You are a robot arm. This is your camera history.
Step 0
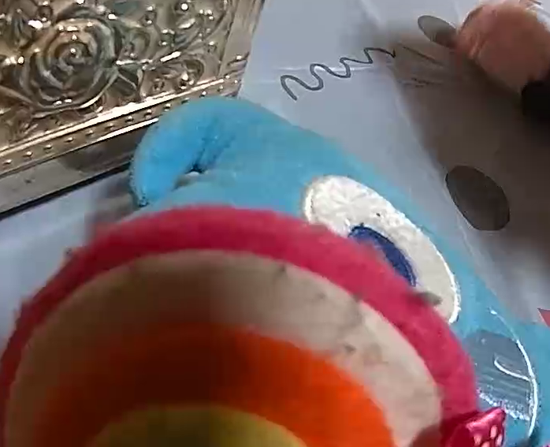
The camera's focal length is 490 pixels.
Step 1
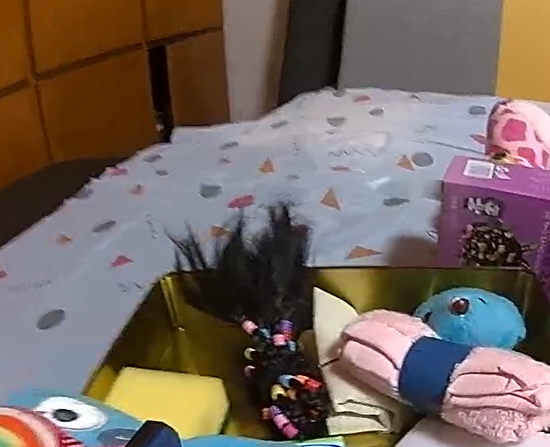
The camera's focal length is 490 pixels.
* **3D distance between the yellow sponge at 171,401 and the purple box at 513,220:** 257 mm
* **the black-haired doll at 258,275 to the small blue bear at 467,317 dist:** 129 mm
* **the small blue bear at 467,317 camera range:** 246 mm
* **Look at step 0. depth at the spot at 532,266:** 169 mm
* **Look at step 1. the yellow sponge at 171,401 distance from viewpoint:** 257 mm
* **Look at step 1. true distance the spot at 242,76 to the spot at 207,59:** 168 mm
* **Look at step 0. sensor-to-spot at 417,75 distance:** 214 mm
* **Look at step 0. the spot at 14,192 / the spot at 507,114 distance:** 214 mm
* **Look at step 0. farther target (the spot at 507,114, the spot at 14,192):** the spot at 507,114
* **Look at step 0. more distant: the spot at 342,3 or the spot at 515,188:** the spot at 342,3
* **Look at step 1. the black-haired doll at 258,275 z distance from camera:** 302 mm
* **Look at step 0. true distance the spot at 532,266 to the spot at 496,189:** 36 mm
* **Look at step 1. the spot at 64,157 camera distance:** 1028 mm
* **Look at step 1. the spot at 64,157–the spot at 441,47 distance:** 876 mm
